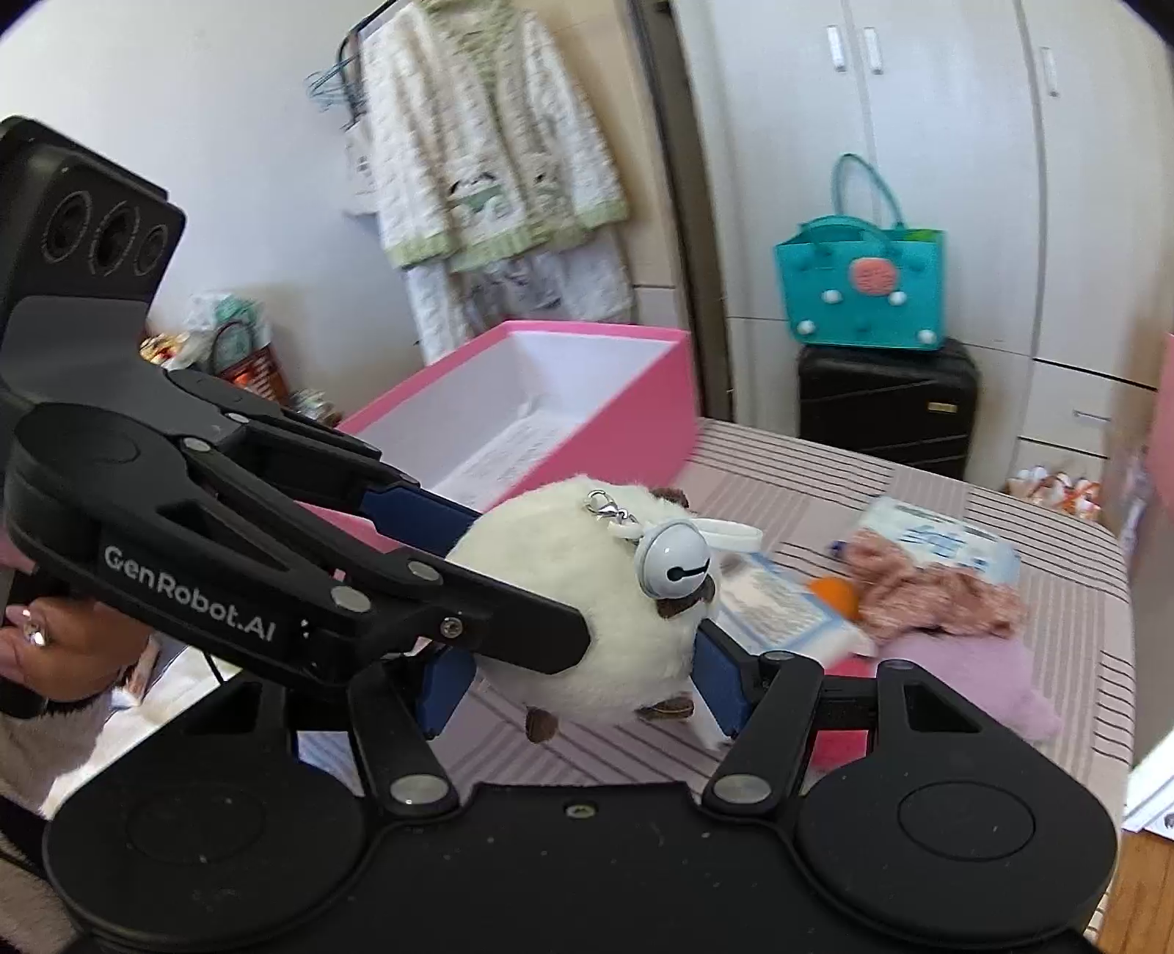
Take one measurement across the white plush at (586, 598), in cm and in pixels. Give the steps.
Real span ≈ 6.9 cm
Edge pixels: (552, 484), (623, 721)
Apparent span = √((623 − 552)² + (721 − 484)²) = 247 px
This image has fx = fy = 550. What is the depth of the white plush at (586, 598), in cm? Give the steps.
Distance from the camera = focal length × real span ÷ apparent span = 550 × 6.9 ÷ 247 = 15.4 cm
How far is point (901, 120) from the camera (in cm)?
68.2
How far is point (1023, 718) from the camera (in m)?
0.195
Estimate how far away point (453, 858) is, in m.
0.046
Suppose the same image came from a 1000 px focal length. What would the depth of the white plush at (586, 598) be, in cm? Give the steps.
Distance from the camera = focal length × real span ÷ apparent span = 1000 × 6.9 ÷ 247 = 27.9 cm
